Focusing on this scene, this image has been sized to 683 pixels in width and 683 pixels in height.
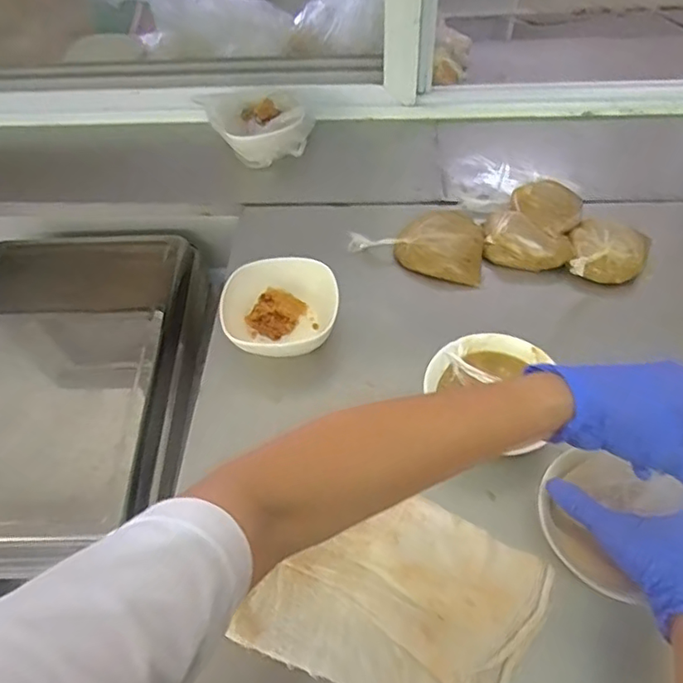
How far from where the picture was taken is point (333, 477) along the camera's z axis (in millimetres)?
329

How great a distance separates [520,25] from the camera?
7.546ft

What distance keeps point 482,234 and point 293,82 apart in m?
0.411

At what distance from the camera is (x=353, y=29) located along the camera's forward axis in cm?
94.1

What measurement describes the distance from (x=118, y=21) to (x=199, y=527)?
145.5cm

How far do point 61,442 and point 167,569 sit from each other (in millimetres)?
633

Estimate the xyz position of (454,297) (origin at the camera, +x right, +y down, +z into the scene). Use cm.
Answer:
(14.3, -5.6, 73.2)

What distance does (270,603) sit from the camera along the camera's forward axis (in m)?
0.507

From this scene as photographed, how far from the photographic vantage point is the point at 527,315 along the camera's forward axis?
0.715 m

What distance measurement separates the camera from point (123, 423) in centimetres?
82.8

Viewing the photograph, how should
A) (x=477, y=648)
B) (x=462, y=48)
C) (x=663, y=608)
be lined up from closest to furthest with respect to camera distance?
(x=663, y=608) < (x=477, y=648) < (x=462, y=48)

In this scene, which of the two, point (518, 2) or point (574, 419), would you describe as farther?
point (518, 2)

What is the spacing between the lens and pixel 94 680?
0.684 feet

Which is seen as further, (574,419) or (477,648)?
(477,648)

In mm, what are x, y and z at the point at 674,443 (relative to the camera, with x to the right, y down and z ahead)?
(209, 64, 365)

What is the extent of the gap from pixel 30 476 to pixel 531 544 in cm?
64.7

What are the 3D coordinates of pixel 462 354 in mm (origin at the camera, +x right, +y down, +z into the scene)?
(131, 14, 629)

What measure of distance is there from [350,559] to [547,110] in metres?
0.801

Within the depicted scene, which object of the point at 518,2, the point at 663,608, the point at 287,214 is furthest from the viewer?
the point at 518,2

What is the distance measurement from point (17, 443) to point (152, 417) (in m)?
0.181

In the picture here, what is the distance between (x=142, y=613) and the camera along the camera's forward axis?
23.8cm

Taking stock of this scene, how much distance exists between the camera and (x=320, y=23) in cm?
95.5
